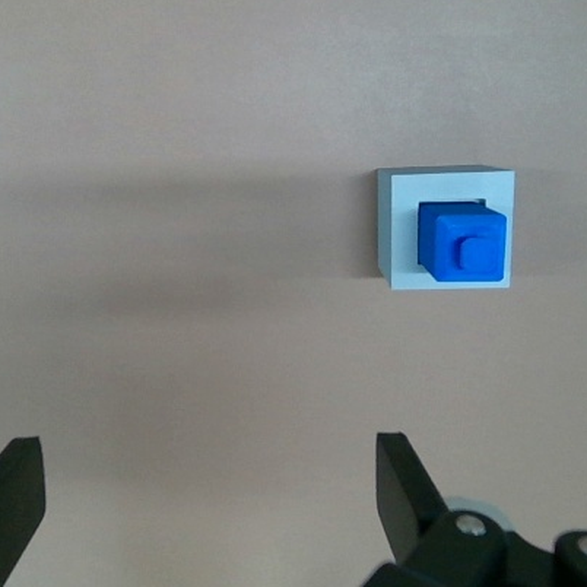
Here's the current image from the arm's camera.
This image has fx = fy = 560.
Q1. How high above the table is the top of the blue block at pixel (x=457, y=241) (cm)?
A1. 14.9

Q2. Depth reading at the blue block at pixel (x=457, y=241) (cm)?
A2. 36.9

